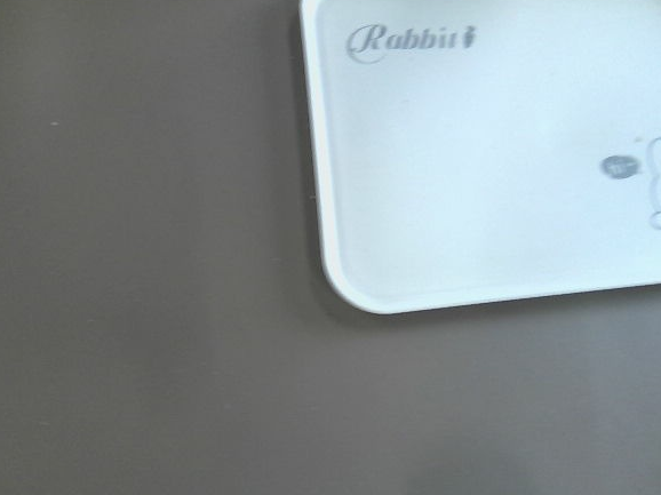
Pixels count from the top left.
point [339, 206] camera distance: 31.1 cm
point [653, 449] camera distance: 30.5 cm
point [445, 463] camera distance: 28.4 cm
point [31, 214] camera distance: 28.2 cm
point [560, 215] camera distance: 33.4 cm
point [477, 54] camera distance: 35.4 cm
